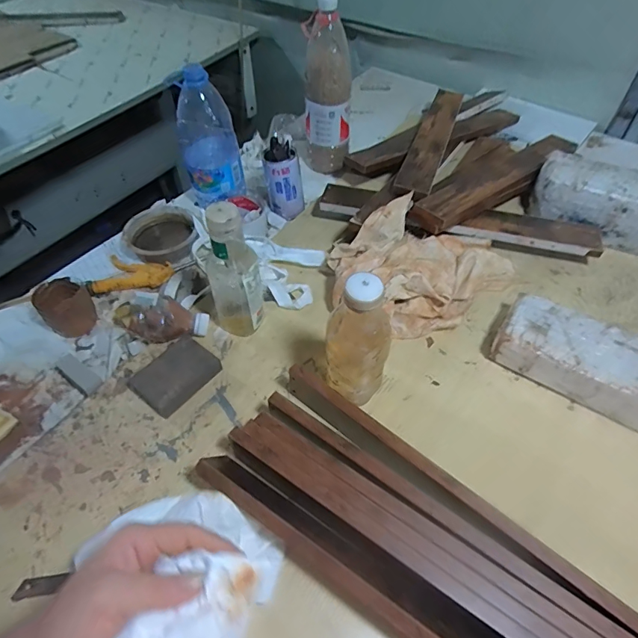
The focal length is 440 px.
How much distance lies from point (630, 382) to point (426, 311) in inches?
10.60

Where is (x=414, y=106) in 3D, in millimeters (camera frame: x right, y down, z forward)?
(243, -538, 1118)

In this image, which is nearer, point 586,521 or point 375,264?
point 586,521

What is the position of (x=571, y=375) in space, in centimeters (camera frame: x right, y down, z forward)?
(32.1, 7.2, 56.0)

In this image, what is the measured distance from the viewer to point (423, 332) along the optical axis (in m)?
0.649

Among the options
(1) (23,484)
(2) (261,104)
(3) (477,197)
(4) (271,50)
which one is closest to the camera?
(1) (23,484)

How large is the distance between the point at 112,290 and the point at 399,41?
99.1 cm

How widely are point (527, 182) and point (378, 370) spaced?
1.720 feet

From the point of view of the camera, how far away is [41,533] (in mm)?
503

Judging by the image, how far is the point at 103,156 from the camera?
5.652 ft

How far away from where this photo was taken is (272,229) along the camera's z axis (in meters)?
0.846

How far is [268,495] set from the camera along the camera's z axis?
1.700 ft

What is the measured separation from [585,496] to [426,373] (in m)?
0.230

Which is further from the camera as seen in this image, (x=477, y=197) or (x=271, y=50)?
(x=271, y=50)

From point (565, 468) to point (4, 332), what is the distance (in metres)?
0.847

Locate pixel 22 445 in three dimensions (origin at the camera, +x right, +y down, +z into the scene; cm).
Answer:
(-39.0, 16.7, 58.2)

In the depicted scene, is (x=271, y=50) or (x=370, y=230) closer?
(x=370, y=230)

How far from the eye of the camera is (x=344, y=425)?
529 mm

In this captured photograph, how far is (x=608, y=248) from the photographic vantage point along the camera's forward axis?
0.774m

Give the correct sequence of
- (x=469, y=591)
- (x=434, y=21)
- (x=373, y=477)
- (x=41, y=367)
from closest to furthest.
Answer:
(x=469, y=591) < (x=373, y=477) < (x=41, y=367) < (x=434, y=21)

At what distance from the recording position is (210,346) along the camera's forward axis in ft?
2.200

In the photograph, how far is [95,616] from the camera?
0.267 meters
